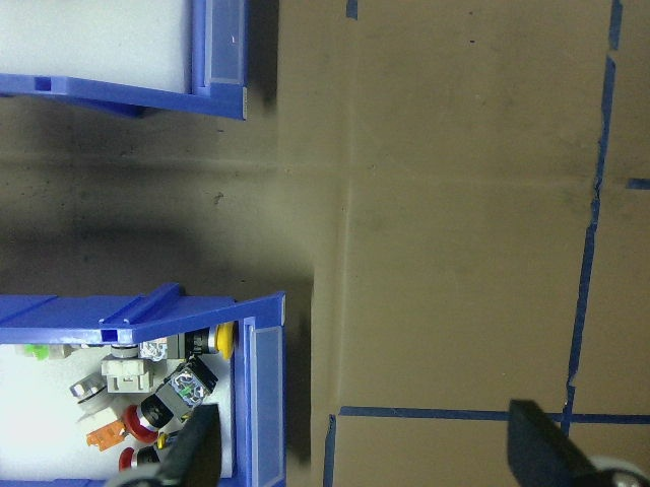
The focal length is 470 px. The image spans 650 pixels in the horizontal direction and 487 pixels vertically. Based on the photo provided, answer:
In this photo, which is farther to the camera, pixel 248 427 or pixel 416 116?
pixel 416 116

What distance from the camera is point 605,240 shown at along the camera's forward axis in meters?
0.447

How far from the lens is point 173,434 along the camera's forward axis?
42.6cm

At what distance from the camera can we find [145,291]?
0.451 metres

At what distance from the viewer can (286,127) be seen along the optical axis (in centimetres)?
42.9

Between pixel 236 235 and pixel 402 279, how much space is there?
0.164 metres

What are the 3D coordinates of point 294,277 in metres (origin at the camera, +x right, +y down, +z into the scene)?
(-0.034, 0.033, 0.450)

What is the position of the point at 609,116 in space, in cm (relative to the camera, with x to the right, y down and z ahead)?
(25.8, -11.7, 43.0)

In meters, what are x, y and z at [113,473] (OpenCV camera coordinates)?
(-0.203, 0.218, 0.441)

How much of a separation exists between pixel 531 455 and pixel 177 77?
1.248 feet

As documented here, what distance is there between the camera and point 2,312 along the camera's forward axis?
0.378 m

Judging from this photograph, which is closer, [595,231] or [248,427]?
[248,427]

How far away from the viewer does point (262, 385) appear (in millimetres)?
370

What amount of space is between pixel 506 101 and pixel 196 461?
0.409 m

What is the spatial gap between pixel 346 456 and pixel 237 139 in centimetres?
33.3

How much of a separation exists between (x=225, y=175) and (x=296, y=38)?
138 millimetres

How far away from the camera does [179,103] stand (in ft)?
1.105

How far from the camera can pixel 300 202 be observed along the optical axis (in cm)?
43.9

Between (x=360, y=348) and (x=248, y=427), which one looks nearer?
(x=248, y=427)

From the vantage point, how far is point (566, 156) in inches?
17.14

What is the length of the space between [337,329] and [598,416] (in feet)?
0.923
